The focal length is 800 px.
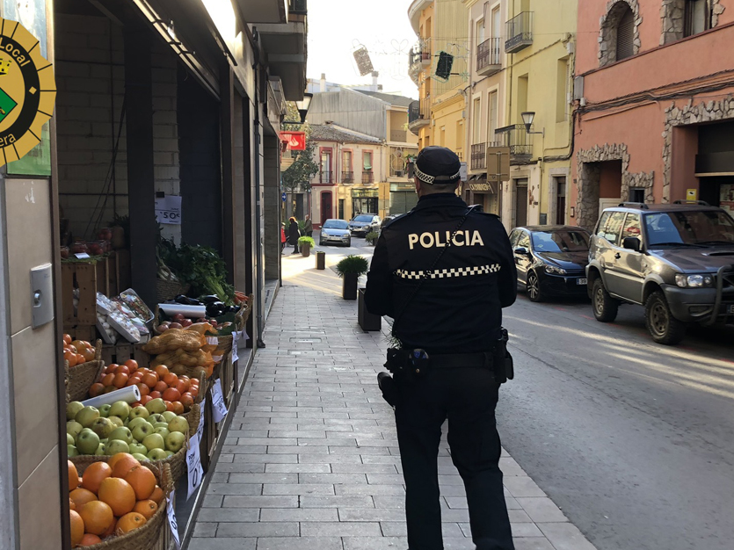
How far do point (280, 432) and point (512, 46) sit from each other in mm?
24576

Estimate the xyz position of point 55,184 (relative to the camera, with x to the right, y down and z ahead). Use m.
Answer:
(-0.92, -0.27, 2.40)

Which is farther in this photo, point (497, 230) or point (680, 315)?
point (680, 315)

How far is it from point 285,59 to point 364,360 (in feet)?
17.7

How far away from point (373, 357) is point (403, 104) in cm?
6337

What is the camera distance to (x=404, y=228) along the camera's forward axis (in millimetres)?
3818

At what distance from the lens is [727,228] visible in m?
12.5

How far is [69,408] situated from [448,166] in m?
2.21

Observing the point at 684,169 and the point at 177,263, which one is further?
the point at 684,169

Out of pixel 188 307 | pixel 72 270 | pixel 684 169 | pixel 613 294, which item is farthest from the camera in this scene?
pixel 684 169

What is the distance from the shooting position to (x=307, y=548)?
169 inches

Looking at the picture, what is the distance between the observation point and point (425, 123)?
152 ft

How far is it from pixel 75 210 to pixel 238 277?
6.51ft

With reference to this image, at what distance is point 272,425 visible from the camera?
267 inches

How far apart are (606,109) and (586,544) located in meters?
18.2

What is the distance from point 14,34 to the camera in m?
1.69

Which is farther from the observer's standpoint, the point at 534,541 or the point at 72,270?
the point at 72,270

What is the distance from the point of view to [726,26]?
1555 centimetres

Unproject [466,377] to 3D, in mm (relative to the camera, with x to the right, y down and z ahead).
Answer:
(458, 472, 3677)

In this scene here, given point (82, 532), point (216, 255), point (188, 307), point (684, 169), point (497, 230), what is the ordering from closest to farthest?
1. point (82, 532)
2. point (497, 230)
3. point (188, 307)
4. point (216, 255)
5. point (684, 169)

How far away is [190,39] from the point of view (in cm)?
632

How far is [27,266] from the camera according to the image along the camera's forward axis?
2.16m

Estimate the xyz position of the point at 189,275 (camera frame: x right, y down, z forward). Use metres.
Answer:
(-1.73, 0.01, 7.85)
